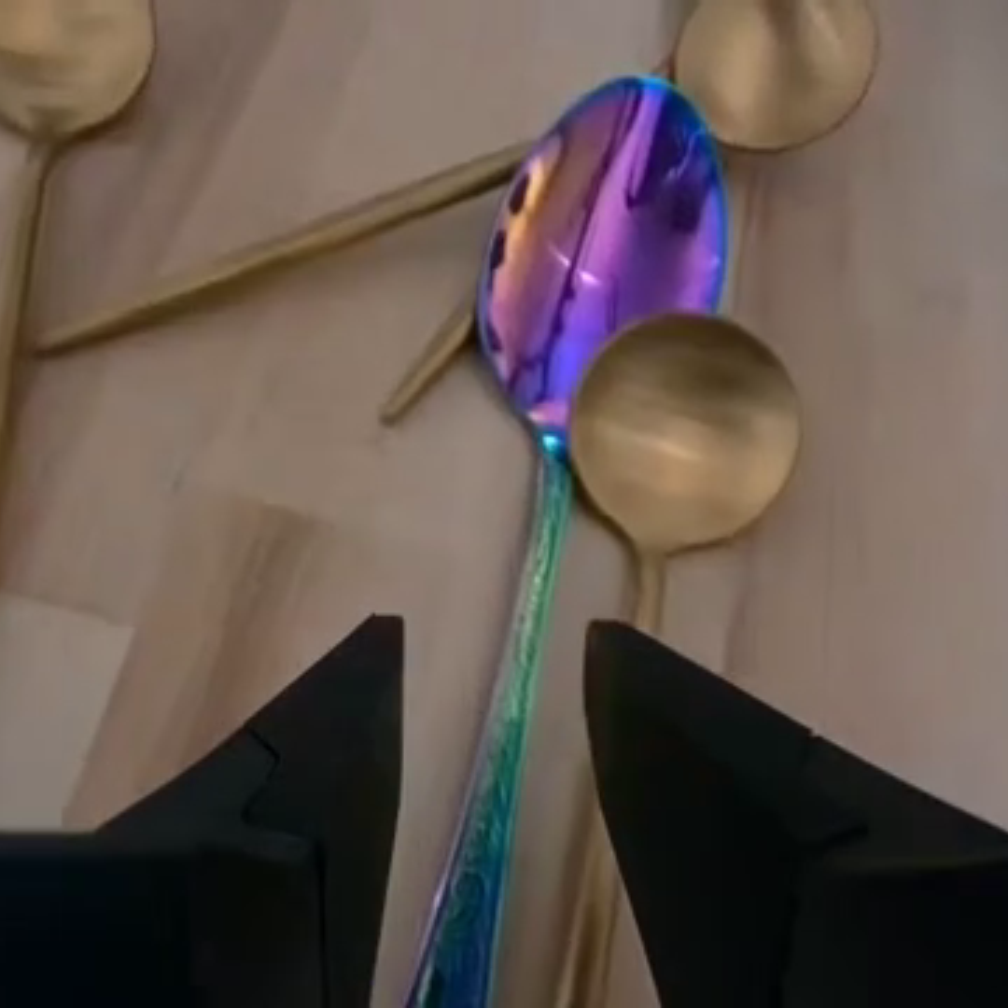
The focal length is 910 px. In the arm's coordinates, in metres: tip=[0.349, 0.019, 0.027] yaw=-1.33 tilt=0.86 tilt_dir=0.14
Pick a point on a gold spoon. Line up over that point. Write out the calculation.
Gold spoon: pixel (49, 54)
Going straight down, the gripper lands at: (468, 746)
Offset right in the picture ≈ -0.083 m
Offset up in the picture ≈ 0.129 m
Picture right, in the arm's axes = (cos(yaw), sin(yaw)) = (cos(-1.33), sin(-1.33)) = (0.238, -0.971)
Picture up, in the arm's axes = (-sin(yaw), cos(yaw)) = (0.971, 0.238)
Move = offset right * picture right + offset up * picture up = -0.083 * (0.238, -0.971) + 0.129 * (0.971, 0.238) = (0.106, 0.111) m
Target = tip + move = (0.349, 0.019) + (0.106, 0.111) = (0.455, 0.130) m
Length of the move = sqrt(0.106^2 + 0.111^2) = 0.153 m
Lined up to begin with (within 0.02 m)? 0.153 >= 0.02, so no
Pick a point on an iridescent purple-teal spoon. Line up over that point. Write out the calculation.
Iridescent purple-teal spoon: pixel (609, 228)
Going straight down, the gripper lands at: (468, 746)
Offset right in the picture ≈ 0.024 m
Offset up in the picture ≈ 0.085 m
Picture right, in the arm's axes = (cos(yaw), sin(yaw)) = (cos(-1.33), sin(-1.33)) = (0.238, -0.971)
Picture up, in the arm's axes = (-sin(yaw), cos(yaw)) = (0.971, 0.238)
Move = offset right * picture right + offset up * picture up = 0.024 * (0.238, -0.971) + 0.085 * (0.971, 0.238) = (0.088, -0.003) m
Target = tip + move = (0.349, 0.019) + (0.088, -0.003) = (0.437, 0.016) m
Length of the move = sqrt(0.088^2 + (-0.003)^2) = 0.088 m
Lined up to begin with (within 0.02 m)? 0.088 >= 0.02, so no
